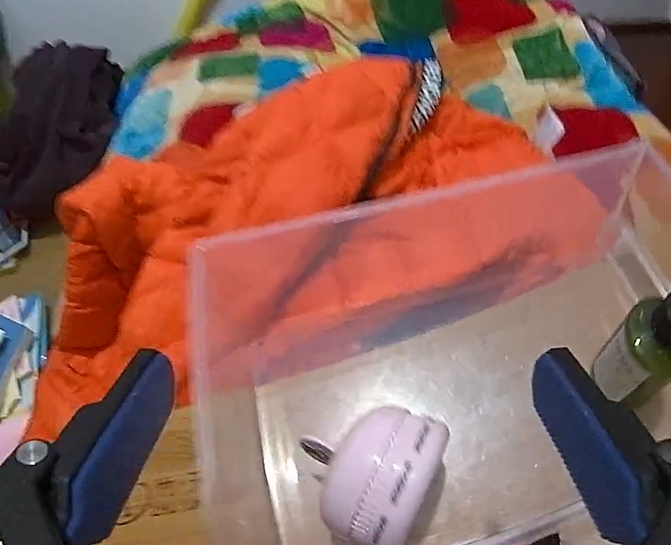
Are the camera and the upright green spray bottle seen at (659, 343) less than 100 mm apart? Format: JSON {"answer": false}
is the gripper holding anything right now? no, its fingers are open and there's nothing gripped between them.
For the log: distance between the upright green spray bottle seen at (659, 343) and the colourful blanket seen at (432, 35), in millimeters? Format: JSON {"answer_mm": 741}
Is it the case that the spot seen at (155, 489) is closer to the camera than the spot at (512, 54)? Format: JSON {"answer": true}
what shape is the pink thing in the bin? rounded, with a domed end
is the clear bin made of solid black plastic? no, the bin is see-through.
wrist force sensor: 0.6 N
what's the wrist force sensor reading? the wrist force sensor reads 0.6 N.
